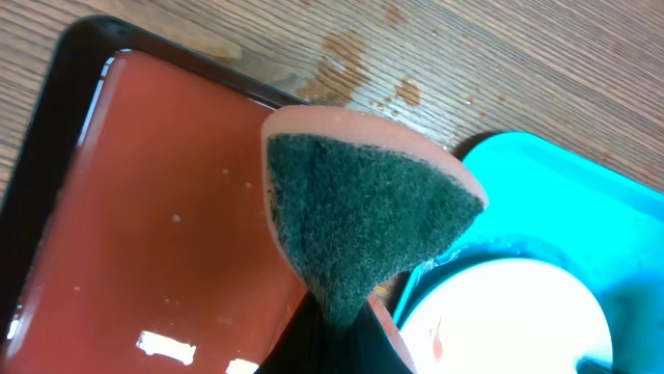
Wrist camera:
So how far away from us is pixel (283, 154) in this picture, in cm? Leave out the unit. 7.8
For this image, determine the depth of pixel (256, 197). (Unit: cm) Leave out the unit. 23.7
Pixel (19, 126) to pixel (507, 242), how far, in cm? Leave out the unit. 35.7
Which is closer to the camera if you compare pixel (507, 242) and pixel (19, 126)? pixel (19, 126)
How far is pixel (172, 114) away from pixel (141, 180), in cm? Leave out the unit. 4.9
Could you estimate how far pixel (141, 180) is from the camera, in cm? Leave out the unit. 22.6
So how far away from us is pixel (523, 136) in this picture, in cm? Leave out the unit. 24.6
